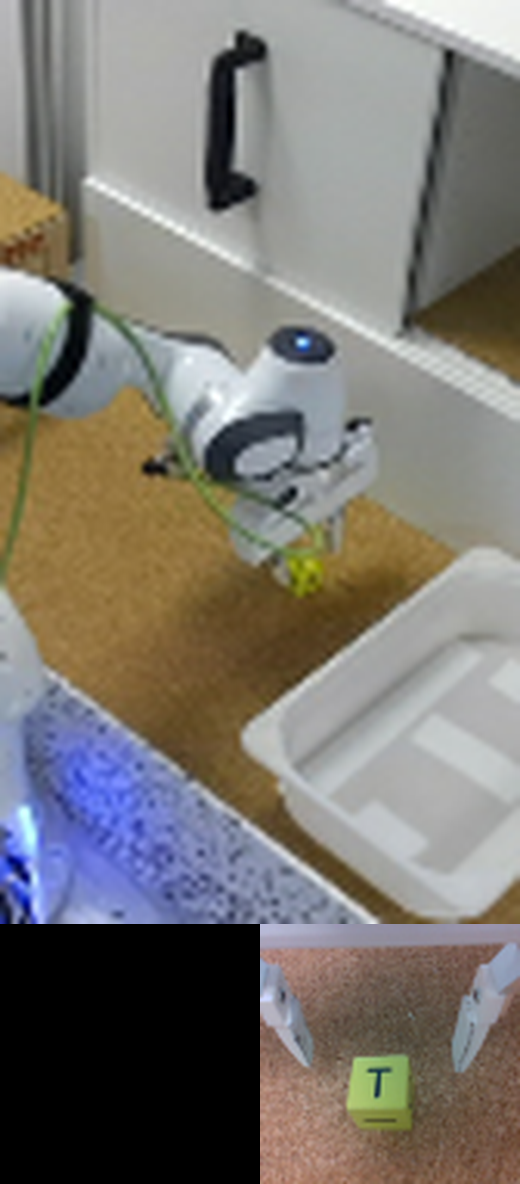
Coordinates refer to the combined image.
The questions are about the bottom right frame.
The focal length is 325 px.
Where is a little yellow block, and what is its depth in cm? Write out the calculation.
Location: (382, 1092)
Opposite edges: (347, 1092), (409, 1092)
Span in pixels = 409 - 347 = 62 px
True span ≈ 3.5 cm
Depth = focal length · true span / span in pixels = 325 · 3.5 / 62 = 18.3 cm
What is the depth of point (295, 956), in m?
0.323
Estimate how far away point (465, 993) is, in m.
0.264
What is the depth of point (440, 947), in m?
0.301
